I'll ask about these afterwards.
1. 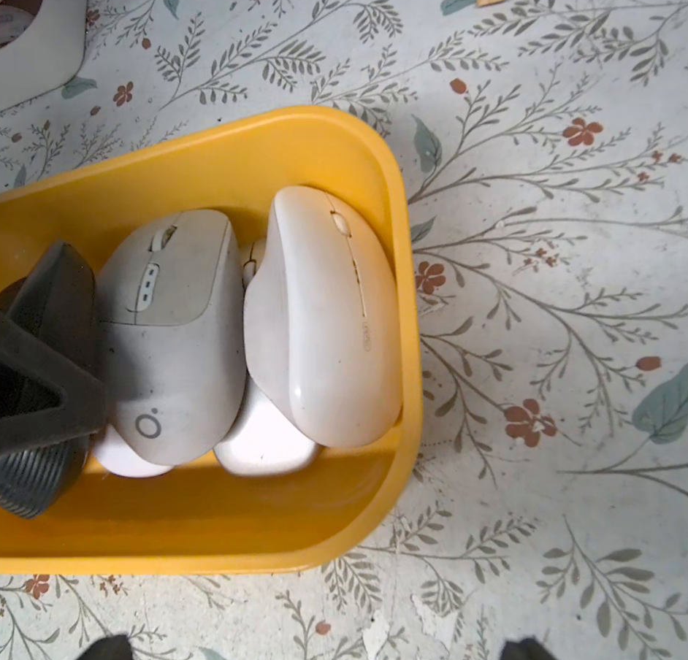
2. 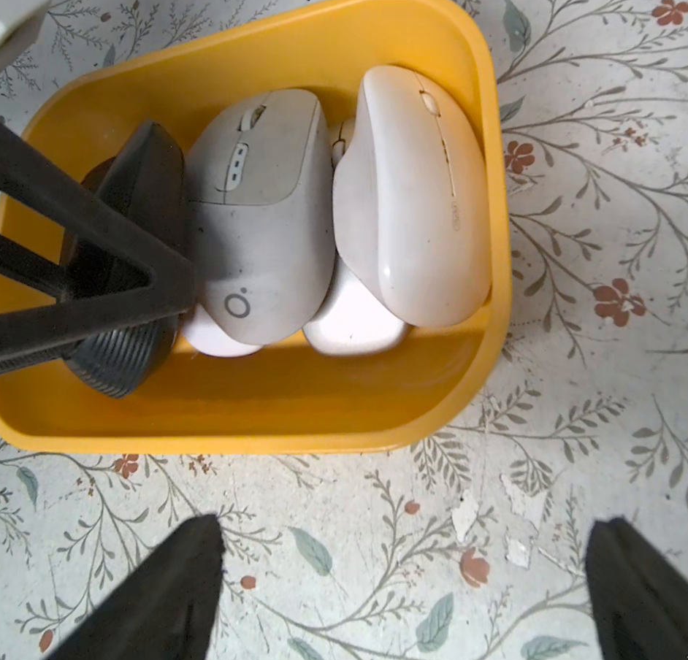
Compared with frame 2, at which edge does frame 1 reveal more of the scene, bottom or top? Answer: top
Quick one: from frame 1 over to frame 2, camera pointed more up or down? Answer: down
